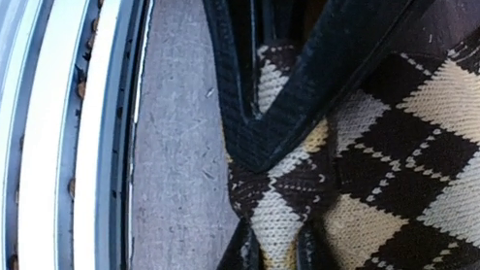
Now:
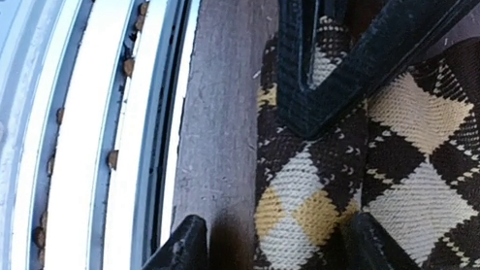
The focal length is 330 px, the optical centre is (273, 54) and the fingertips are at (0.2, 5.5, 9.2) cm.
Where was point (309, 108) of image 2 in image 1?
[256, 142]
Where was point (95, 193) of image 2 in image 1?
[58, 223]
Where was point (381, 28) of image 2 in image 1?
[317, 49]
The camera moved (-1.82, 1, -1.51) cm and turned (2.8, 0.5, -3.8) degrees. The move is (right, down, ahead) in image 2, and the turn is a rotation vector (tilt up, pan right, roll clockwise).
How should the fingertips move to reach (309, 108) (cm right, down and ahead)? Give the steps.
Match in image 1: (256, 142)
Lens distortion: small
Without the rotation = (256, 142) rotated by (-2.8, -0.5, 3.8) degrees = (246, 158)
Parallax in x = 246 - 309 = -63 px
Pixels from centre = 246 - 273 = -27 px
Depth = (focal length · move right - pixels from centre · move ahead) / parallax = (330 · (-1.82) - (-27) · (-1.51)) / (-63) = (-600.6 - 40.77) / (-63) = -641.37 / (-63) = 10.2 cm
Right of the camera = (x - centre x) · depth / focal length = (309 - 273) · 10.2 / 330 = 1.1 cm
Down from the camera = (y - centre y) · depth / focal length = (108 - 54) · 10.2 / 330 = 1.7 cm
From the fingertips = (right, down, depth) - fingertips = (1.1, 1.7, 10.2) - (0.2, 5.5, 9.2) = (0.9, -3.8, 1.0) cm
Is that point where the fingertips would close? no
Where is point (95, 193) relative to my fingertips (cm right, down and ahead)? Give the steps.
Match in image 1: (58, 223)
Lens distortion: too large to triangulate
Estimated depth ≈ 10.6 cm
Right of the camera ≈ -6.8 cm
Down from the camera ≈ 5.3 cm
From the fingertips = (right, down, depth) - fingertips = (-6.8, 5.3, 10.6) - (0.2, 5.5, 9.2) = (-7.0, -0.2, 1.4) cm
Is that point where the fingertips would close? no
